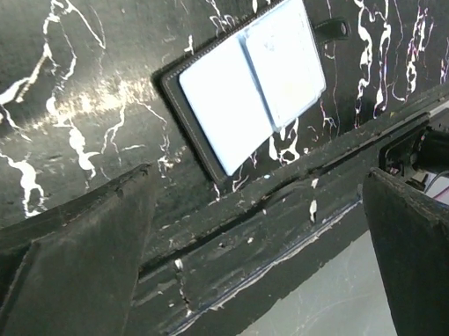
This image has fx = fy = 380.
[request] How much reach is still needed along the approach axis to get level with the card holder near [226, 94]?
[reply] about 12.8 cm
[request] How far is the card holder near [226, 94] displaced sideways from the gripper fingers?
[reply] 2.7 cm left
